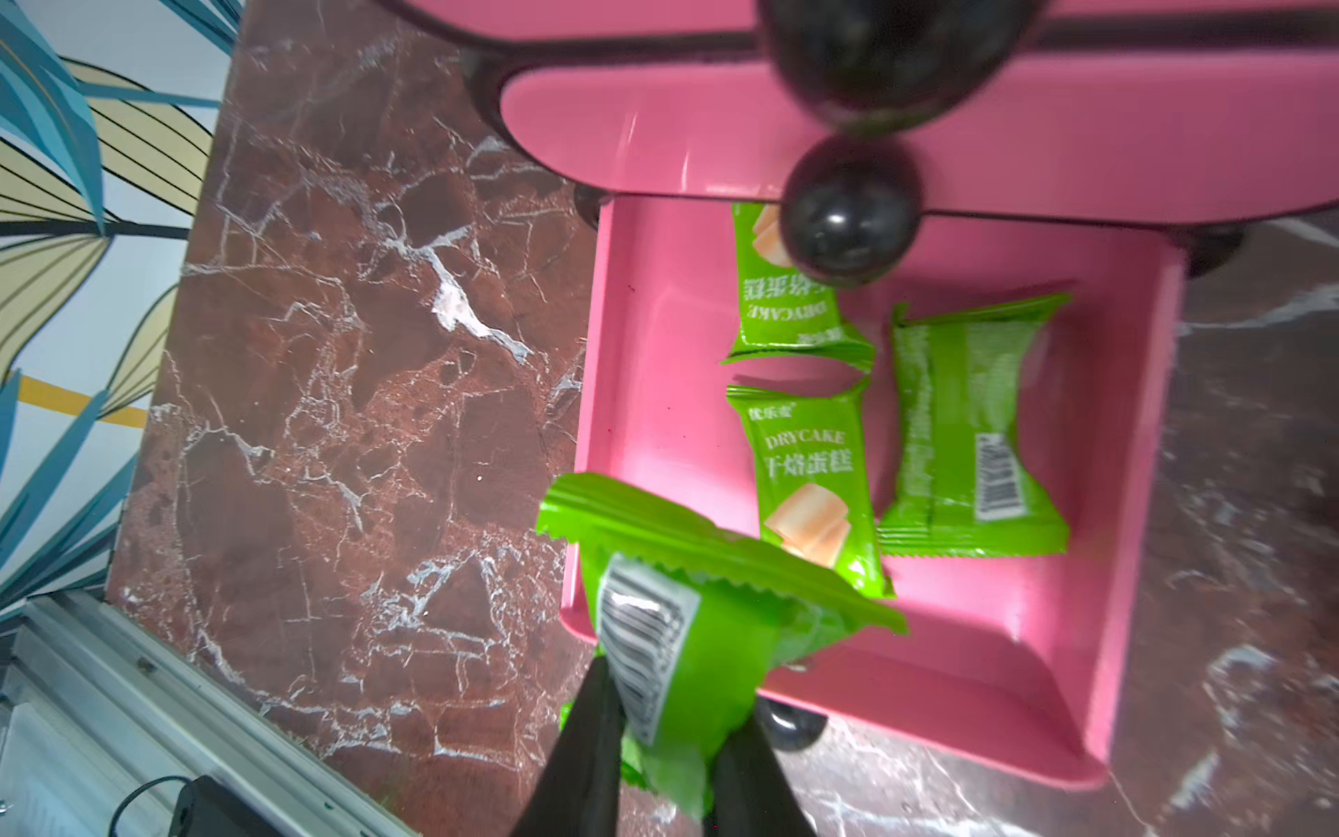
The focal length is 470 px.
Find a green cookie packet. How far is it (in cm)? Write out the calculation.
Position in the image: (973, 507)
Endpoints: (973, 310), (973, 556)
Apparent span = 556 - 310 = 246 px
True span ≈ 7.5 cm
Distance = focal length · true span / apparent span = 470 · 7.5 / 246 = 14.3 cm
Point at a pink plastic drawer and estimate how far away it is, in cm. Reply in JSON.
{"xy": [997, 684], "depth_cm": 16.0}
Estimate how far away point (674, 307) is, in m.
0.20
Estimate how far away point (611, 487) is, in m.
0.08
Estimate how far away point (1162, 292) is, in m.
0.13
